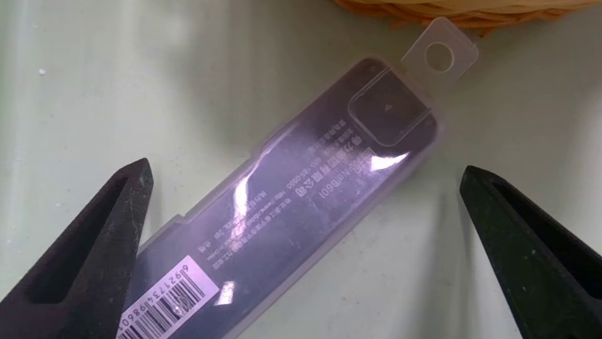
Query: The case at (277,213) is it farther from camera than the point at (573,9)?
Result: No
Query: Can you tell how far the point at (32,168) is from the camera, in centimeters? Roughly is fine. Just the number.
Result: 13
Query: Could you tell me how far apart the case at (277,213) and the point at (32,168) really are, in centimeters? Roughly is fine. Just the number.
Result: 8
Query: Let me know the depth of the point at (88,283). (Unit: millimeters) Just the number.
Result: 75
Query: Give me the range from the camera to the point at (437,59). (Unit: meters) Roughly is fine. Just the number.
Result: 0.14
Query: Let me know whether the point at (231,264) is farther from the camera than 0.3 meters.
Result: No
